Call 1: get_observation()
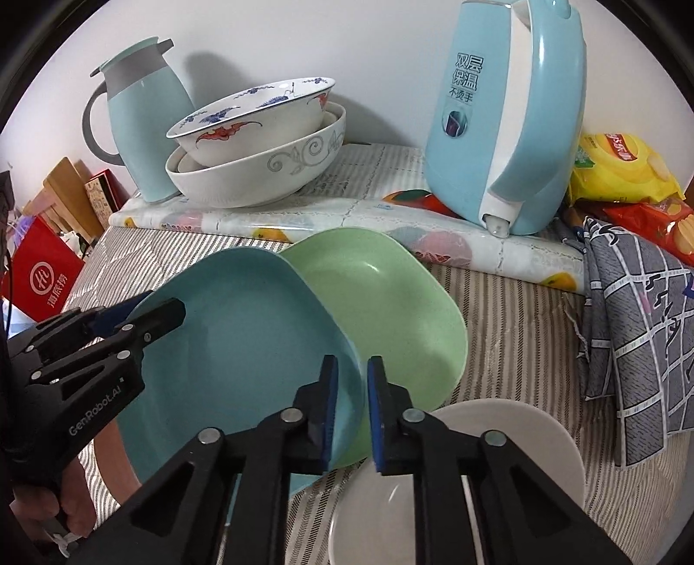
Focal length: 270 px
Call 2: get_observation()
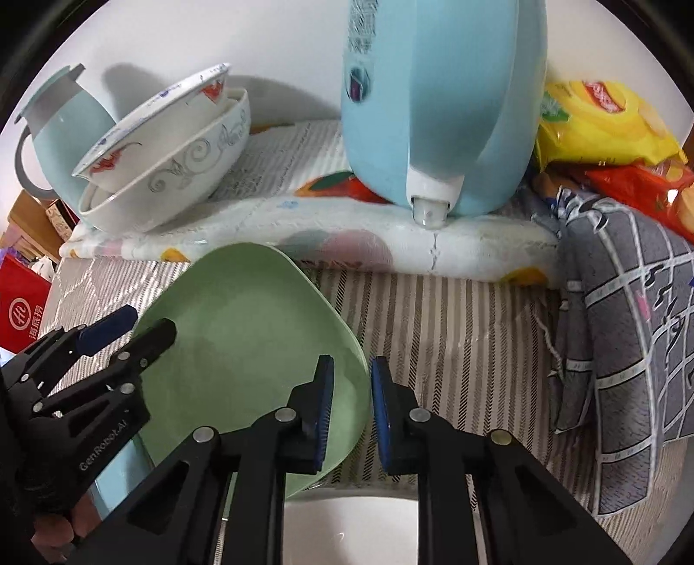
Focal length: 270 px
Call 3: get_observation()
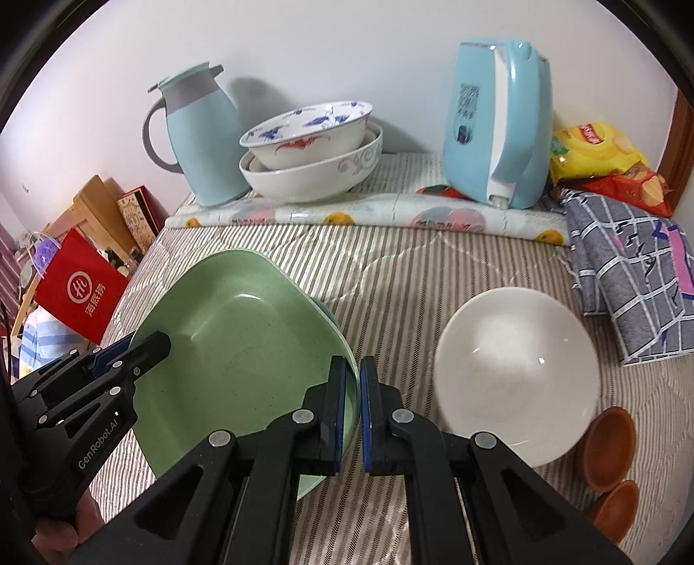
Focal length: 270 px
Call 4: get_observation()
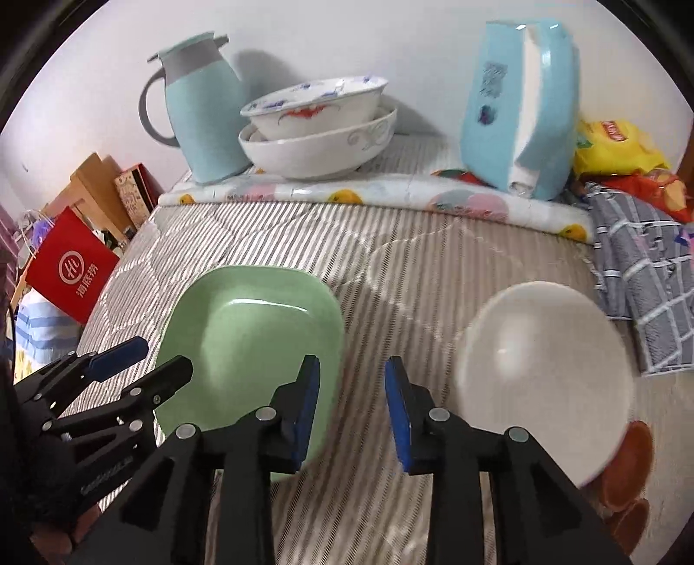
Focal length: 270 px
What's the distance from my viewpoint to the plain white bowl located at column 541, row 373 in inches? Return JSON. {"estimate_in": 6.0}
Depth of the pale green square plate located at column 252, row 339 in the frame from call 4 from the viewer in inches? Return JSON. {"estimate_in": 7.7}
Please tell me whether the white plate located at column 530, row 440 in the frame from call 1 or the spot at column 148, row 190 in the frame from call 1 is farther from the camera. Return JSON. {"estimate": "spot at column 148, row 190 in the frame from call 1"}
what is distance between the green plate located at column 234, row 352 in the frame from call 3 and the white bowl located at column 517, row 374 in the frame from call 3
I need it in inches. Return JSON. {"estimate_in": 8.3}
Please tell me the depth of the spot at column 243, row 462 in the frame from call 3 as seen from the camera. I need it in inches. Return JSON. {"estimate_in": 2.4}
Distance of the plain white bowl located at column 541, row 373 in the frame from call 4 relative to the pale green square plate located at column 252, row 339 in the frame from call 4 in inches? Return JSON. {"estimate_in": 8.7}
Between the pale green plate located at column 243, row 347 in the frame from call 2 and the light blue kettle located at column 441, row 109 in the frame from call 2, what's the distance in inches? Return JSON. {"estimate_in": 6.2}
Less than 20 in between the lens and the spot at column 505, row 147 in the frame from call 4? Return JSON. {"estimate": true}
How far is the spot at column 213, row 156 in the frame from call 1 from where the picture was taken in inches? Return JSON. {"estimate_in": 7.2}
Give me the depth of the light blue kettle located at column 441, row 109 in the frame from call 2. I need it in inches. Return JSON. {"estimate_in": 2.4}
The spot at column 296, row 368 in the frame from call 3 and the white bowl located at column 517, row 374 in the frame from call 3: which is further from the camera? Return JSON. {"estimate": "white bowl located at column 517, row 374 in the frame from call 3"}
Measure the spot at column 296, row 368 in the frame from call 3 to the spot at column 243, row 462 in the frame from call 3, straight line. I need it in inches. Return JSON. {"estimate_in": 3.6}
